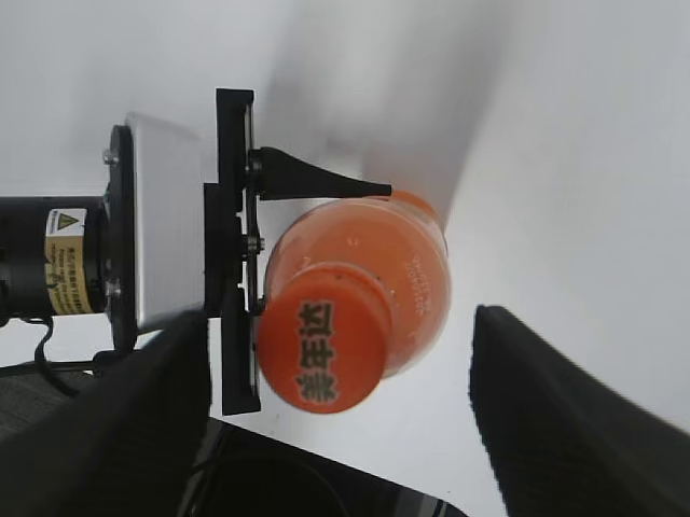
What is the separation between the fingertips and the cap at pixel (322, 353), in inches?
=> 0.4
